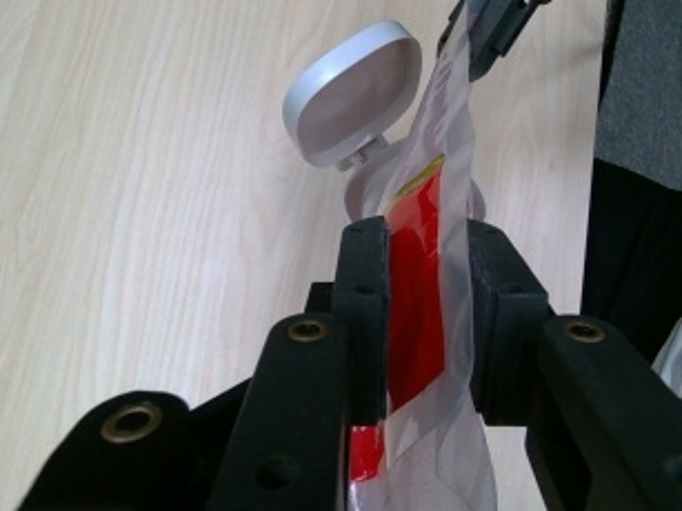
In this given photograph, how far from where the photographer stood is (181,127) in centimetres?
40.4

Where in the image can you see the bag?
[447,136]

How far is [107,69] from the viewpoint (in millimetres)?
419

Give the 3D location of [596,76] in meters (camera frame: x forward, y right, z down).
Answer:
(0.380, 0.212, -0.149)

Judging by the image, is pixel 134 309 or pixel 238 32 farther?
pixel 238 32

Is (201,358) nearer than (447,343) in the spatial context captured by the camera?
No

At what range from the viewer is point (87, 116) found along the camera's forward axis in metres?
0.413

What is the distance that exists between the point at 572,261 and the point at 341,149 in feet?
0.684

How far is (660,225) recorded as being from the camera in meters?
0.423

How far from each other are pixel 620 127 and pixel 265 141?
908 millimetres

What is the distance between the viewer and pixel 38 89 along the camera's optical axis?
1.382ft

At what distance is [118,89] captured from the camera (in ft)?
1.362

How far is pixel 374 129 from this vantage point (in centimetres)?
27.0

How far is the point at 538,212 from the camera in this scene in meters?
0.365

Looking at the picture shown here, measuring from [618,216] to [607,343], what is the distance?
425mm

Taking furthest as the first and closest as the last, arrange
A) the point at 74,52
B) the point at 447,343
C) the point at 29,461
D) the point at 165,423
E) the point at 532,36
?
1. the point at 74,52
2. the point at 532,36
3. the point at 29,461
4. the point at 447,343
5. the point at 165,423

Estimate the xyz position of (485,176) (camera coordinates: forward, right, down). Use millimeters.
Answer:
(374, 115, -63)

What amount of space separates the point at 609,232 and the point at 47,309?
0.477 meters
